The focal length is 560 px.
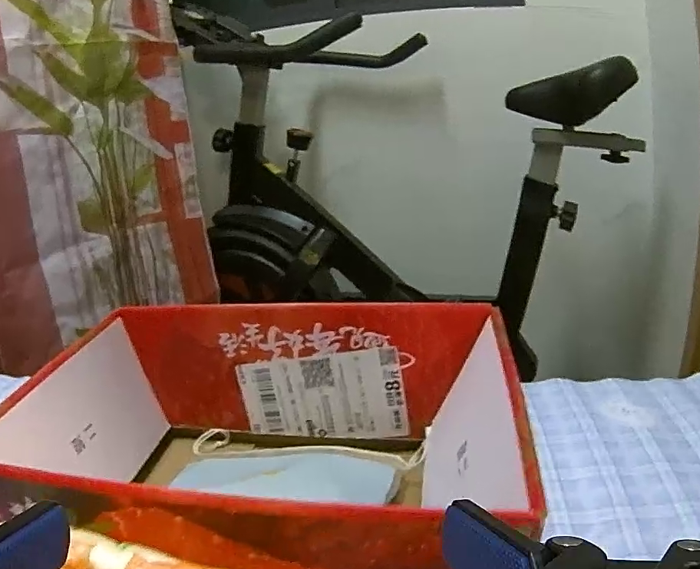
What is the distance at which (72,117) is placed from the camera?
30.92 inches

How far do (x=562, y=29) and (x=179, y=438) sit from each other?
1.114 metres

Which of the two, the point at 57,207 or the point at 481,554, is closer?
the point at 481,554

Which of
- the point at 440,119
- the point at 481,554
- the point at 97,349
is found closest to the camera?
the point at 481,554

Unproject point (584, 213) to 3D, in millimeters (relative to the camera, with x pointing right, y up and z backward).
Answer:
(521, 167, -1193)

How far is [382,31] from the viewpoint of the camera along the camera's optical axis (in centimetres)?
123.8

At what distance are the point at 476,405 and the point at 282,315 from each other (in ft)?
0.524

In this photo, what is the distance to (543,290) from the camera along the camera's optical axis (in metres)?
1.271

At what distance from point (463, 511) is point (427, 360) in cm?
30.0

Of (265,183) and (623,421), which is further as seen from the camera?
(265,183)

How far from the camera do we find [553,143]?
3.013 feet

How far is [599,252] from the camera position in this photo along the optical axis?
1202mm

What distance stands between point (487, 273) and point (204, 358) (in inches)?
38.10

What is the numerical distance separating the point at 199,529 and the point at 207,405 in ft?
0.797

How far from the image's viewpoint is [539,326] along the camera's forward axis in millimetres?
1297

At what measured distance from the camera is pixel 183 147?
1.025 meters

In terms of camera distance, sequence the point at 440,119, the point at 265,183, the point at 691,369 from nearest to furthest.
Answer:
the point at 691,369
the point at 265,183
the point at 440,119

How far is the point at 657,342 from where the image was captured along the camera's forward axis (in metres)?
1.037

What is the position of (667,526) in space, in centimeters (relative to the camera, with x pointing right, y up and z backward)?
(23.2, -15.6, -33.4)

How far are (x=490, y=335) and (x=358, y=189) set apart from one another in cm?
101.8

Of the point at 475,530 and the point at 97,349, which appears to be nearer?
the point at 475,530

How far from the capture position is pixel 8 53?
2.161 feet

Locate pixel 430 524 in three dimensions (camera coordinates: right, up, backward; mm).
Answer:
(32, -89, -201)
